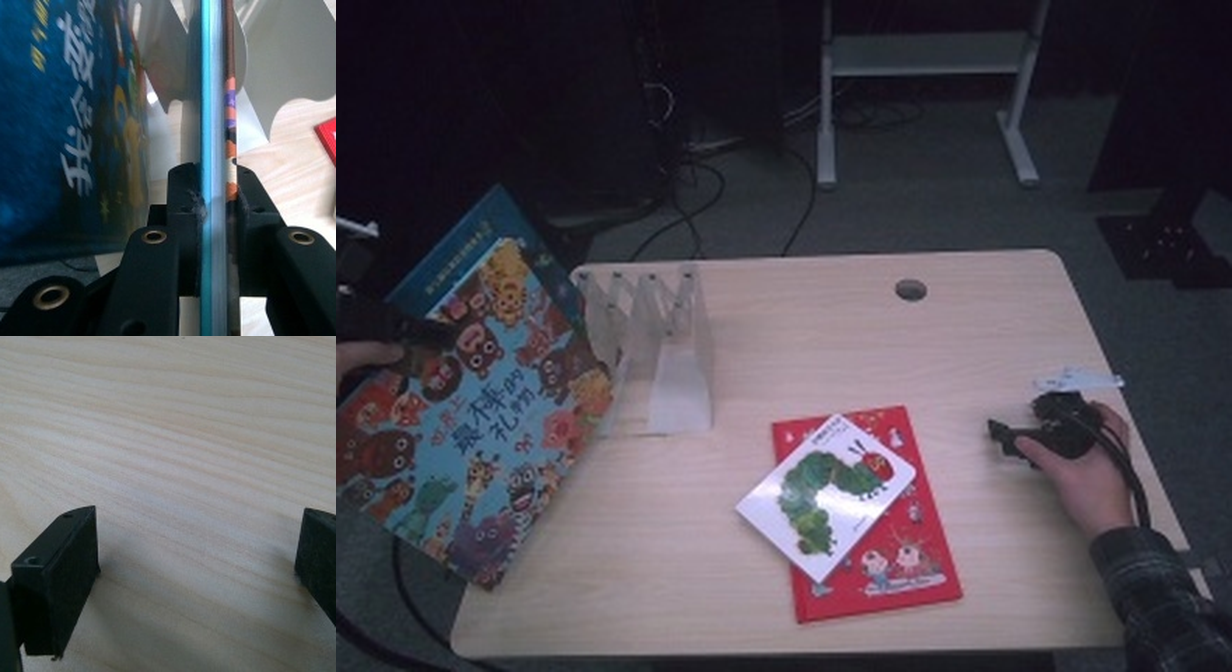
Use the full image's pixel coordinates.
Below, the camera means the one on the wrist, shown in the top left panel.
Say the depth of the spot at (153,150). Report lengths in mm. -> It's roughly 380 millimetres from the lens.
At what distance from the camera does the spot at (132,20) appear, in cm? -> 30.1 centimetres, roughly.
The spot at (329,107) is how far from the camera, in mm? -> The spot at (329,107) sits about 449 millimetres away.
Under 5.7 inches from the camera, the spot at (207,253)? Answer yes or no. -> Yes
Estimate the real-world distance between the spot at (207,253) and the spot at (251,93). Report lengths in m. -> I get 0.372 metres.
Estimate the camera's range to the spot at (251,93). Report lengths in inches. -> Close to 16.3 inches.
